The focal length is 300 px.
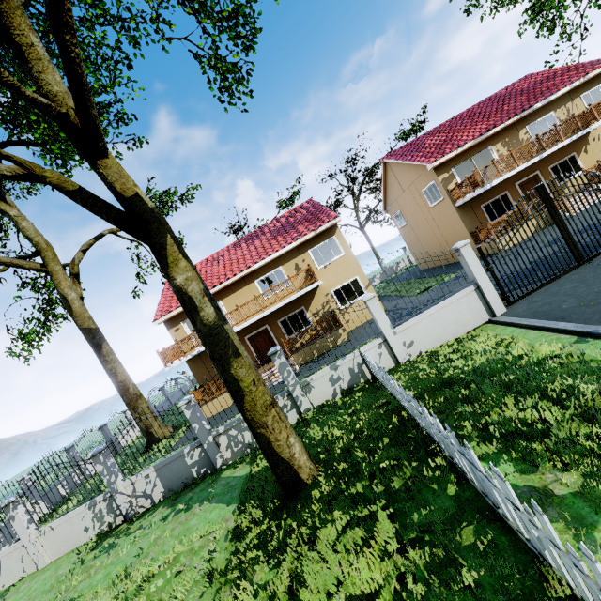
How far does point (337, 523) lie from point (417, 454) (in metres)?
1.71

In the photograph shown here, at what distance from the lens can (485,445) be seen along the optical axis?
4.56 meters

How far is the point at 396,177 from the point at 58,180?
23545 millimetres

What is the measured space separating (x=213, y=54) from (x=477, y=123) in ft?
63.3

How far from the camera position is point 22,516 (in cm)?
944

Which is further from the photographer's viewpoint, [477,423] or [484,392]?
[484,392]

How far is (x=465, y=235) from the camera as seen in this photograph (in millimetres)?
19984

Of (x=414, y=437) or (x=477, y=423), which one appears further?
(x=414, y=437)

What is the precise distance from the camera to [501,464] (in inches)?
160

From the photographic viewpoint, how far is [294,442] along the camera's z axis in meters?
5.91

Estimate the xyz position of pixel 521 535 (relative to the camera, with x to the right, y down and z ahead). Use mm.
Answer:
(2257, 2400, 3066)

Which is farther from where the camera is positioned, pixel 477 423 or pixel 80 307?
pixel 80 307

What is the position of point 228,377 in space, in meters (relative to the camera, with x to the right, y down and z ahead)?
(-1.40, 1.51, 5.86)

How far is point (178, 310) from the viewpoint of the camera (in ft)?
62.2

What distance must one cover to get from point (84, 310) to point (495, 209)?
2610 cm

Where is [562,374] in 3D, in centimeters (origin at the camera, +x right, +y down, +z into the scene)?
(457, 128, 523)

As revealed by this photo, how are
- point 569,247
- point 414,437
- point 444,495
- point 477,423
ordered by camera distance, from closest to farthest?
point 444,495 < point 477,423 < point 414,437 < point 569,247

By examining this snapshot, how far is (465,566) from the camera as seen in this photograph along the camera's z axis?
10.3 ft

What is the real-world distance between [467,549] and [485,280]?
7.88 m

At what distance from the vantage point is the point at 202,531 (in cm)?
622

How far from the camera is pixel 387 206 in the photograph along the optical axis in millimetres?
28875

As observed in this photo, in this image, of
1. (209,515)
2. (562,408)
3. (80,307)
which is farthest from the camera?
(80,307)

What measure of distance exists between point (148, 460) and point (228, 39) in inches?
677
